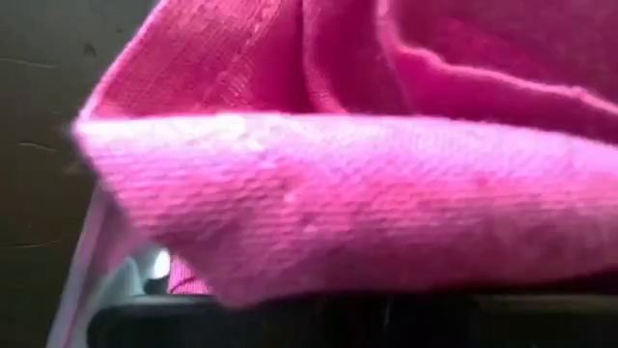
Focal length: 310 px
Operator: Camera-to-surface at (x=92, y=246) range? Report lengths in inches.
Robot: 5.2 inches
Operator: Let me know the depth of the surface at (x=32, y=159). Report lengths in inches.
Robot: 4.8 inches
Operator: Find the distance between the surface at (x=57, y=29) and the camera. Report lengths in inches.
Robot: 4.6 inches
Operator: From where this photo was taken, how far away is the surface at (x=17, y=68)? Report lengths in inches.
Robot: 4.6 inches
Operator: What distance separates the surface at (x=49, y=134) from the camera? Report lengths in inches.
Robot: 4.8 inches
